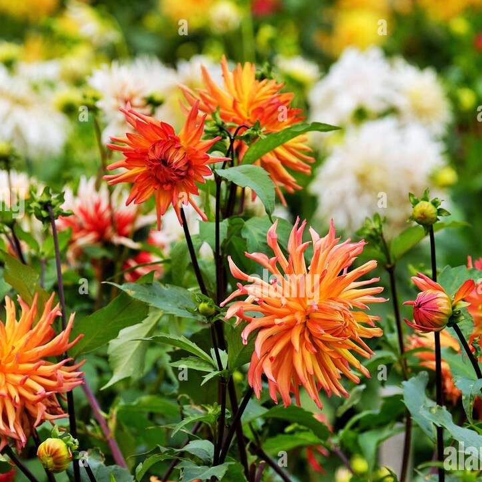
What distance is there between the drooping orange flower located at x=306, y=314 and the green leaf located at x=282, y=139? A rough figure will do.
0.2 meters
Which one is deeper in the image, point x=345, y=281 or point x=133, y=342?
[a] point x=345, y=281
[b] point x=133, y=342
b
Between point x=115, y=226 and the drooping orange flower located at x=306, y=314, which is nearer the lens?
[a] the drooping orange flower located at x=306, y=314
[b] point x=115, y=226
a
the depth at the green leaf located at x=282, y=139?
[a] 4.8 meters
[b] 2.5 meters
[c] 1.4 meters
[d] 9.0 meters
c
